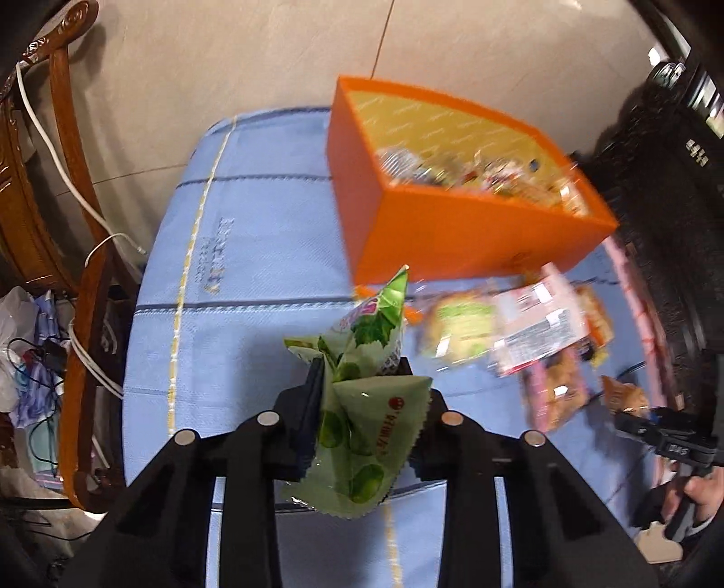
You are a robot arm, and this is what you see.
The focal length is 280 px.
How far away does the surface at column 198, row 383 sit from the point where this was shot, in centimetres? 17.9 centimetres
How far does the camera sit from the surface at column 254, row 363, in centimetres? 19.7 centimetres
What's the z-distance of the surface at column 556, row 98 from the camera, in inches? 12.2 inches
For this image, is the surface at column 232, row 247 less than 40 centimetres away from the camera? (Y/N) Y
